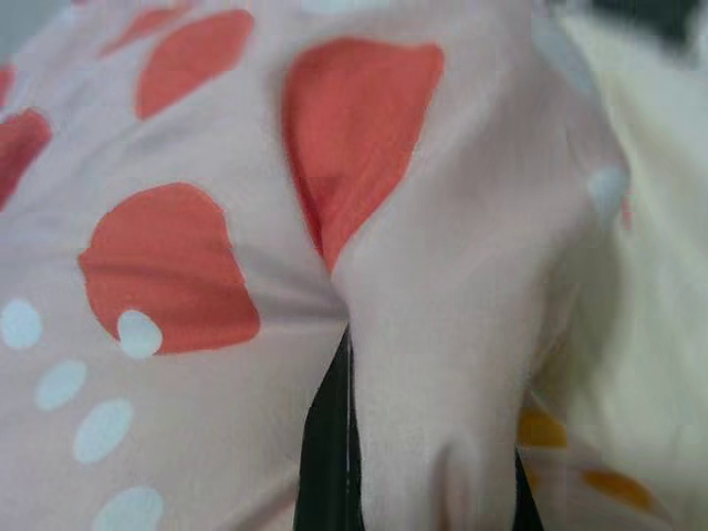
how far is the surface at column 23, row 308 from the surface at column 167, row 293 in real life
(A) 66 mm (B) 43 mm
Answer: B
closer to camera: the surface at column 502, row 241 or the surface at column 115, row 293?
(A) the surface at column 115, row 293 (B) the surface at column 502, row 241
Answer: B
What's the camera depth reading for the surface at column 23, row 308?
(A) 241 mm (B) 115 mm
Answer: B
camera to the surface at column 197, row 450 distance pls
(A) 43 mm (B) 90 mm
Answer: B
Please give distance of the surface at column 197, row 450 from the surface at column 292, row 328.
(A) 31 mm (B) 66 mm
Answer: A
